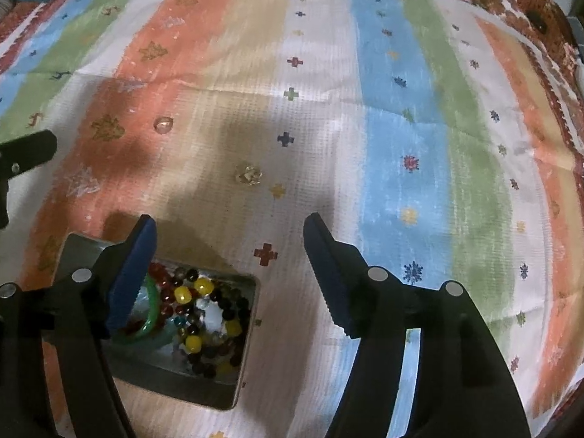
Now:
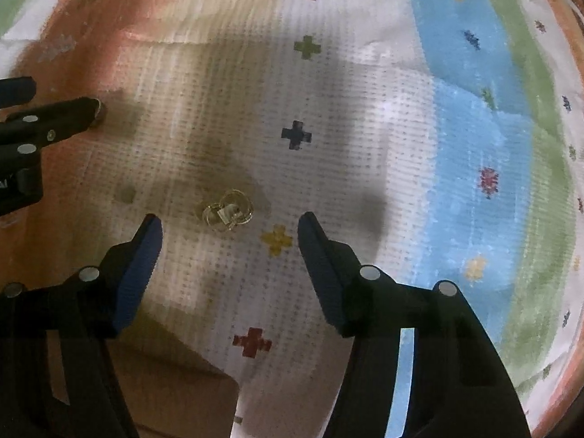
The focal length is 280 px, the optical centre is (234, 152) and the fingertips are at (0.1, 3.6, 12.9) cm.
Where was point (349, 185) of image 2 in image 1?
[316, 163]
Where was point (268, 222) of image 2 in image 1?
[271, 182]
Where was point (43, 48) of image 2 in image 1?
[120, 83]
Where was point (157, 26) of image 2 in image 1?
[201, 79]
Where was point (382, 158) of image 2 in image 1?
[334, 149]
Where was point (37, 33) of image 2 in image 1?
[111, 73]
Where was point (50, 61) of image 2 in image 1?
[128, 92]
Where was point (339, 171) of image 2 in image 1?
[310, 156]
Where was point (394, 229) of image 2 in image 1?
[344, 186]
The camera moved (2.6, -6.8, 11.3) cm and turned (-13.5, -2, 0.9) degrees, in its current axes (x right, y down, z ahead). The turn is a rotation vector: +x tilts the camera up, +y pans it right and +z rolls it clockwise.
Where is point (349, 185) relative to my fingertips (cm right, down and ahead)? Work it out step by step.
Match in image 1: (316, 163)
Lens distortion: small
Corrected for the turn = (316, 163) rotated by (13.5, 2, -0.9) degrees = (328, 95)
Shift in y = 95 − 185 = -90 px
Pixels from centre = 95 − 152 = -57 px
Depth = (focal length × move down − pixels from centre × move ahead) / shift = (280 × (-6.8) − (-57) × 11.3) / (-90) = (-1904 − (-644.1)) / (-90) = -1259.9 / (-90) = 14.0 cm
Right of the camera ≈ 6.1 cm
Down from the camera ≈ 1.8 cm
Offset = (right, down, depth) − fingertips = (6.1, 1.8, 14.0) − (0.1, 3.6, 12.9) = (6.0, -1.8, 1.1) cm
Between the fingers? no
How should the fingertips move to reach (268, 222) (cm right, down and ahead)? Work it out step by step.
Match in image 1: (271, 182)
Lens distortion: small
Corrected for the turn = (271, 182) rotated by (13.5, 2, -0.9) degrees = (281, 115)
Shift in y = 115 − 222 = -107 px
Pixels from centre = 115 − 152 = -37 px
Depth = (focal length × move down − pixels from centre × move ahead) / shift = (280 × (-6.8) − (-37) × 11.3) / (-107) = (-1904 − (-418.1)) / (-107) = -1485.9 / (-107) = 13.9 cm
Right of the camera = (x − centre x) × depth / focal length = (268 − 234) × 13.9 / 280 = 1.7 cm
Down from the camera = (y − centre y) × depth / focal length = (222 − 152) × 13.9 / 280 = 3.5 cm
Offset = (right, down, depth) − fingertips = (1.7, 3.5, 13.9) − (0.1, 3.6, 12.9) = (1.6, -0.1, 1.0) cm
Between the fingers? maybe
